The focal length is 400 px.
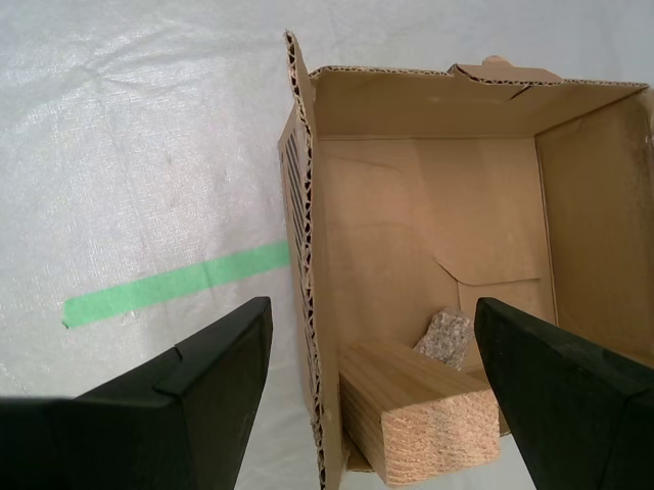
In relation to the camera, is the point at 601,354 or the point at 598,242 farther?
the point at 598,242

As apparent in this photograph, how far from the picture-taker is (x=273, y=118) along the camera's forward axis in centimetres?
30.4

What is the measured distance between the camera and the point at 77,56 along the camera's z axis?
0.272 meters

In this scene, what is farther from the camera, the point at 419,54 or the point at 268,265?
the point at 419,54

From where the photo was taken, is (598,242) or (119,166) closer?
(119,166)

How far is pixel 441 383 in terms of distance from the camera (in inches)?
8.16

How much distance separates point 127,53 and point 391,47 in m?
0.202

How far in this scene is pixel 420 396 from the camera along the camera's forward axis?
0.627 ft

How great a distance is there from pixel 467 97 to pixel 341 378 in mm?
188

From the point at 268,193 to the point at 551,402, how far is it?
0.252 meters

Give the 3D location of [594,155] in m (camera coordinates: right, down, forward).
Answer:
(0.194, -0.071, 0.300)

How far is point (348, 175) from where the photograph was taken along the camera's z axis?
0.309 m

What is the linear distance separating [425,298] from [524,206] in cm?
12.2

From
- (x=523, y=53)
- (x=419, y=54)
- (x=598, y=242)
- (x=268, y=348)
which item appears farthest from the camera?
(x=523, y=53)

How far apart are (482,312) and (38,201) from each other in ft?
0.930

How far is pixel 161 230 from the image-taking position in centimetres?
27.9

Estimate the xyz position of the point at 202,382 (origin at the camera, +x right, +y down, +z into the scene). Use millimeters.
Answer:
(-21, 21, 65)

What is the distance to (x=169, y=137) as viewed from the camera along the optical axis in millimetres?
284

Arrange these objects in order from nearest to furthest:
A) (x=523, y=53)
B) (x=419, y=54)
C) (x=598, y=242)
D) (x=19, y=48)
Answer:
1. (x=19, y=48)
2. (x=598, y=242)
3. (x=419, y=54)
4. (x=523, y=53)

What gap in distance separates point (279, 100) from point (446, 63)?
151mm

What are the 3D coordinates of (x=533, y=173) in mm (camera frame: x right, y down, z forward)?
(174, -68, 351)

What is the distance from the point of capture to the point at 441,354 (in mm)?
296

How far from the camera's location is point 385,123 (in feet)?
0.942
